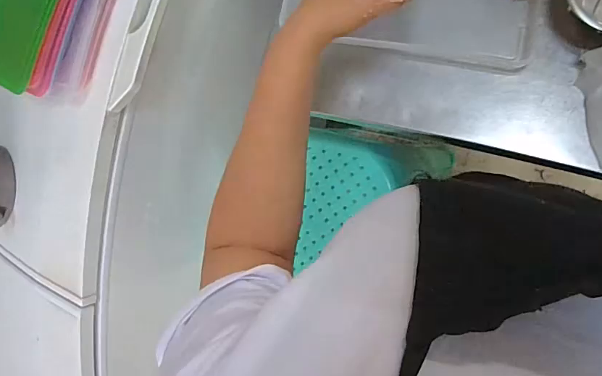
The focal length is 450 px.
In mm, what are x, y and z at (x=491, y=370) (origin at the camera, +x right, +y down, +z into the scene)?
(80, 82, 171)

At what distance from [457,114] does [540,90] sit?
10.3cm

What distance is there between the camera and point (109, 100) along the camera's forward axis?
0.499 metres

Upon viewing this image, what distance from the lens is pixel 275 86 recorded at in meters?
0.368

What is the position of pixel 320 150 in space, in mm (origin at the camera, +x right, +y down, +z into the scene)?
(34, -67, 799)

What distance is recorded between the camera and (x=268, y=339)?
21.1 cm

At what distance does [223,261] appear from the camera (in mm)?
368

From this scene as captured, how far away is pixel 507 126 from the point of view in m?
0.463

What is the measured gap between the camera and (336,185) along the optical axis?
787 millimetres

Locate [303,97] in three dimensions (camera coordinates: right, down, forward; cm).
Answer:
(0.1, -7.8, 38.0)

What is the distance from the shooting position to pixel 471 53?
47.2 cm

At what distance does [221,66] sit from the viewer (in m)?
0.681

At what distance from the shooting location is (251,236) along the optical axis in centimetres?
37.3
